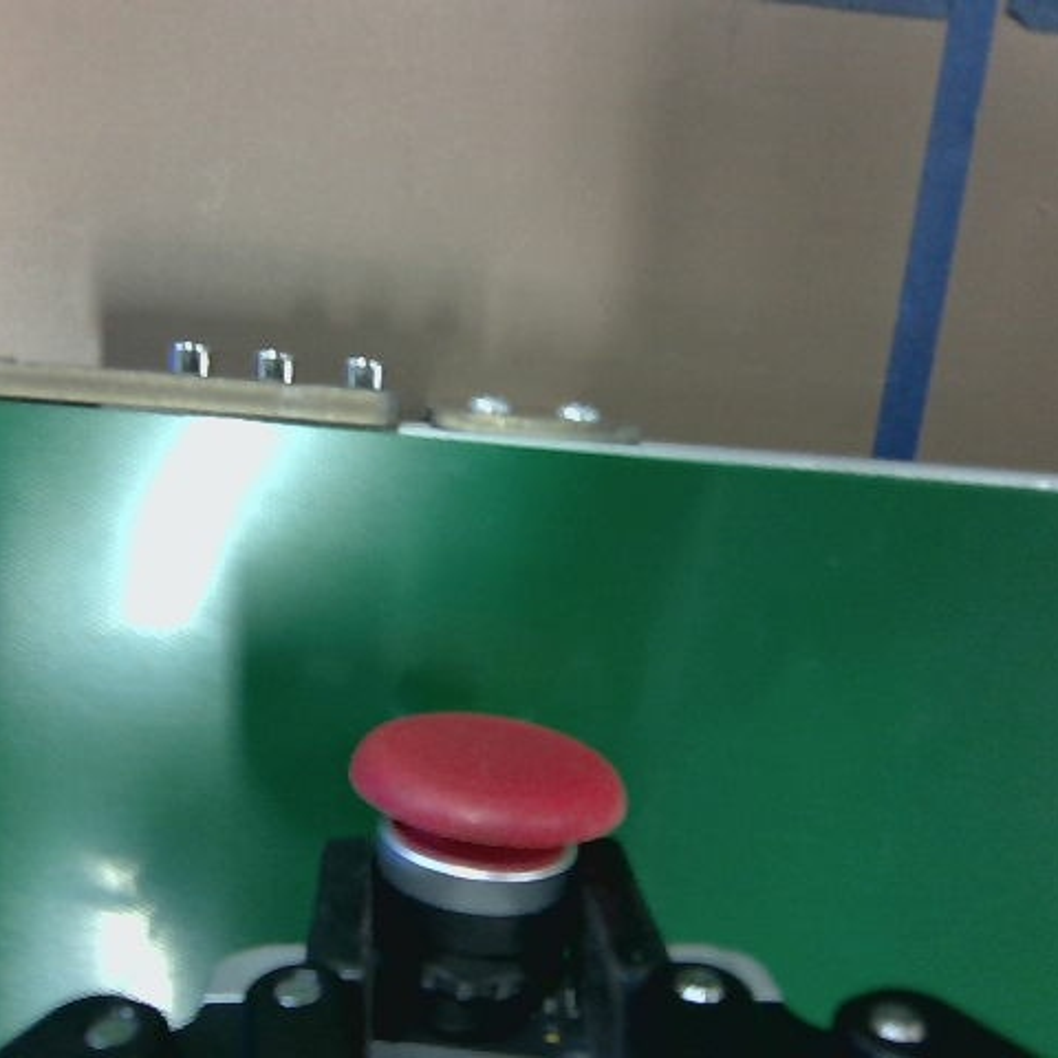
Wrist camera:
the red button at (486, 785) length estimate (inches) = 1.6
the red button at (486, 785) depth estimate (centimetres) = 14.8
